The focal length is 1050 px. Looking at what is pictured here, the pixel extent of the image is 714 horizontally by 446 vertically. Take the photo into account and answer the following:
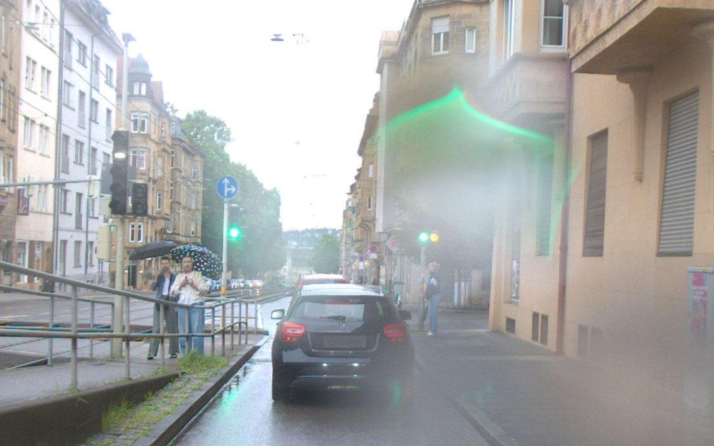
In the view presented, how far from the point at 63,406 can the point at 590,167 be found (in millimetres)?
12423

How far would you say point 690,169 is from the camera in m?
13.3

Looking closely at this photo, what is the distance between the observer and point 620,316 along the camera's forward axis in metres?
15.9

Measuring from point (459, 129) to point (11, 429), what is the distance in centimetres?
4739

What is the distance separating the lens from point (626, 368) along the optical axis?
15345mm

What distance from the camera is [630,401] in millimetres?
12257

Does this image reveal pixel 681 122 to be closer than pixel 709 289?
No

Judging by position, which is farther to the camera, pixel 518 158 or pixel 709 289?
pixel 518 158

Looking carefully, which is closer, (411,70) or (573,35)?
(573,35)

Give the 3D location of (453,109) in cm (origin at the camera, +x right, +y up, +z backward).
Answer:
(484, 545, -5300)

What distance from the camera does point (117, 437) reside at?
901cm

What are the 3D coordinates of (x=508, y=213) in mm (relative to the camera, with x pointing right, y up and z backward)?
(3783, 226, -26157)

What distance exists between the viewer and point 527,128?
861 inches

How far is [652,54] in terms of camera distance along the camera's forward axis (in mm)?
13684

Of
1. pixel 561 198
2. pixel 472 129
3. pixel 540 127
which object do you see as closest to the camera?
pixel 561 198

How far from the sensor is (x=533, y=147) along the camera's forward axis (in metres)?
23.0

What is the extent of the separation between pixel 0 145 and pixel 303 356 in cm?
4742

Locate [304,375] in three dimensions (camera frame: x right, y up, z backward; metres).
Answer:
(-0.62, -1.71, -12.21)

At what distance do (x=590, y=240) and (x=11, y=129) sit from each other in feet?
162

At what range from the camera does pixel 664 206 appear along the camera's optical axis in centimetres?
1408

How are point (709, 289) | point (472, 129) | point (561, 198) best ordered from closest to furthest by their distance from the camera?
1. point (709, 289)
2. point (561, 198)
3. point (472, 129)

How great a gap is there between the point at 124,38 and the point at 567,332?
931cm

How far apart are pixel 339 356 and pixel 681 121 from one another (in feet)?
17.9
